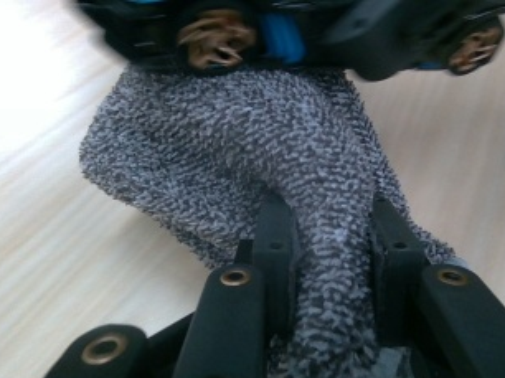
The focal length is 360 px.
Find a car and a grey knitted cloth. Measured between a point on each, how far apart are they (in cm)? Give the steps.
Car: pixel (380, 37), depth ≈ 9.4 cm
Grey knitted cloth: pixel (197, 142), depth ≈ 9.5 cm
Gap across the image ≈ 5.6 cm
Depth gap = 9.5 - 9.4 = 0.1 cm
Distance = √(gap across the image² + depth gap²) = √(5.6² + 0.1²) = 5.6 cm
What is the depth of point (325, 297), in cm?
7.4
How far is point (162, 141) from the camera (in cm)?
9.8
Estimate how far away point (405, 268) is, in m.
0.072
